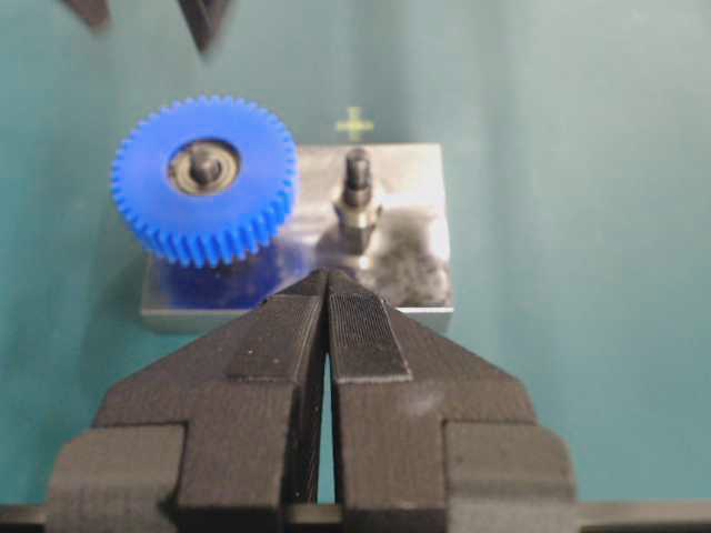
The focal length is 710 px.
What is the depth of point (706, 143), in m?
0.406
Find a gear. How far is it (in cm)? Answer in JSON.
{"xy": [206, 178], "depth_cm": 31.6}
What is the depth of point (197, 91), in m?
0.438
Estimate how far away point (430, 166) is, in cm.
37.4
